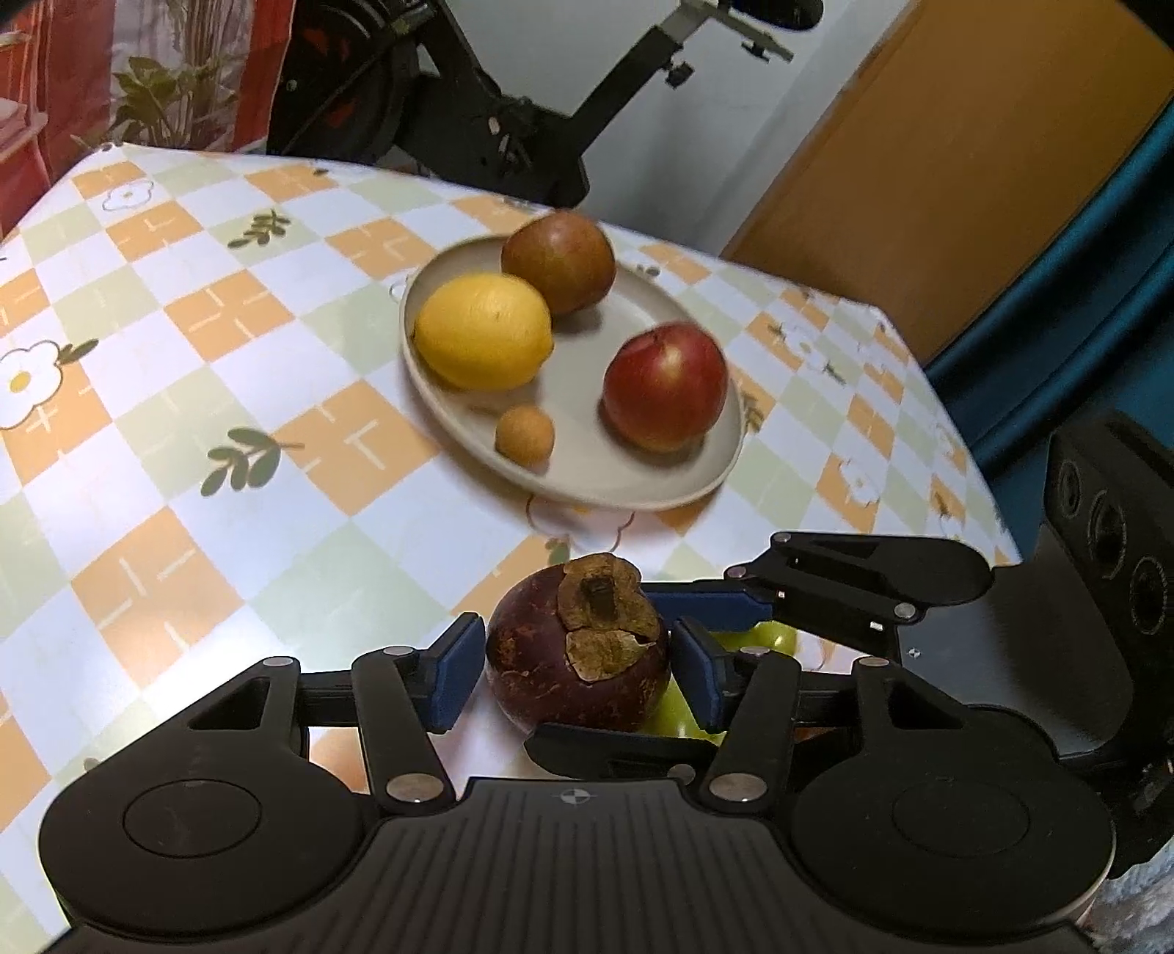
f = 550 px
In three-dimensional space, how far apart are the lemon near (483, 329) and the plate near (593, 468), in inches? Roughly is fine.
3 inches.
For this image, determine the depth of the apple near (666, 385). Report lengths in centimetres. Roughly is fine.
24 centimetres.
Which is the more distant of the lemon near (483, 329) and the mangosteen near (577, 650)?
The lemon.
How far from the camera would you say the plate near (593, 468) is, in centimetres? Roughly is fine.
26 centimetres.
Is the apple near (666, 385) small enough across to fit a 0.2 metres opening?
Yes.
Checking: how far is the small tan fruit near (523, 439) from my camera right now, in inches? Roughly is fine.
9 inches.
